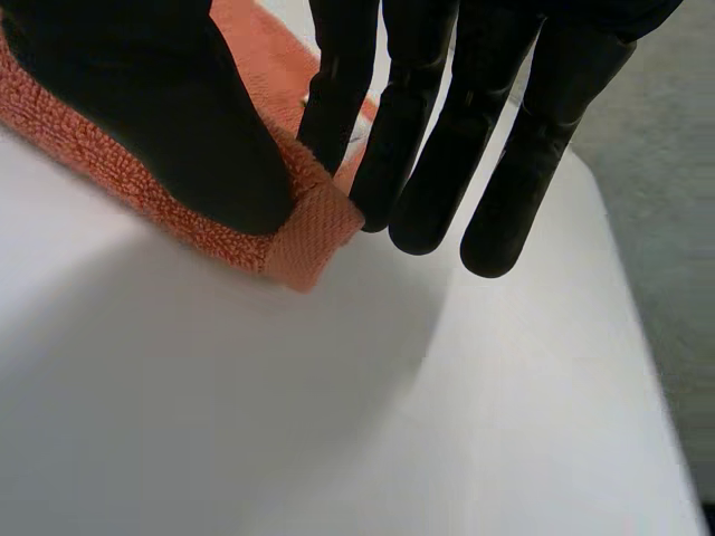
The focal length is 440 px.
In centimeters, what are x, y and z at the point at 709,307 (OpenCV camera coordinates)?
(52.1, 6.3, 63.7)

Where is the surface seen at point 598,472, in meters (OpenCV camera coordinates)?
(0.101, 0.086, 0.180)

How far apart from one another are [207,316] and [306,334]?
1.22 inches

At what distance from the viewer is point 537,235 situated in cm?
29.9

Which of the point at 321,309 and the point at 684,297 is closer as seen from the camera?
the point at 321,309

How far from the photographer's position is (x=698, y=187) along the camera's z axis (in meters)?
0.559

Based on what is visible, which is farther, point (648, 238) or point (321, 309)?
point (648, 238)

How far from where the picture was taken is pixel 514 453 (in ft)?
0.520

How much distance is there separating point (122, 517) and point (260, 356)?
0.048 meters

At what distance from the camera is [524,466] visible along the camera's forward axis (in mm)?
158

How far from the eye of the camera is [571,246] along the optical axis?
12.85 inches

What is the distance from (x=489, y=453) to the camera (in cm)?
15.2

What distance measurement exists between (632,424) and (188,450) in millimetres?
216

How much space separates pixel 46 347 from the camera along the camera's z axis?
9.5cm

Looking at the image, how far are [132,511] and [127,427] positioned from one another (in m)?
0.017

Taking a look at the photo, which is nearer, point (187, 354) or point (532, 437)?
point (187, 354)

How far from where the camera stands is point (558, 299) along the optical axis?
251mm
